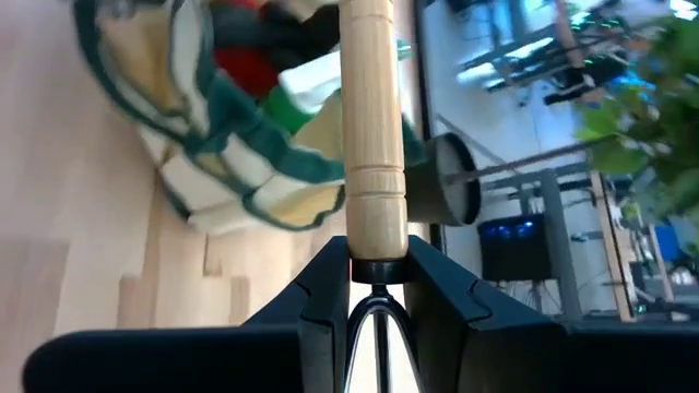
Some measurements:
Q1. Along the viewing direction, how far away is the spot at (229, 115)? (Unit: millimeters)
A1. approximately 153 millimeters

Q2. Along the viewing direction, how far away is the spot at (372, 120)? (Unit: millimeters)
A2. approximately 99 millimeters

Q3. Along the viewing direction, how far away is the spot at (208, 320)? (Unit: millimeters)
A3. approximately 273 millimeters

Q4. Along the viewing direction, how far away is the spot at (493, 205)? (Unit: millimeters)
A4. approximately 3189 millimeters

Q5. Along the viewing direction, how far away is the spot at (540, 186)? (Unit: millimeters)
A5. approximately 2933 millimeters

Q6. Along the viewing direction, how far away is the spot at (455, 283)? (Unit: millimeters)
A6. approximately 75 millimeters

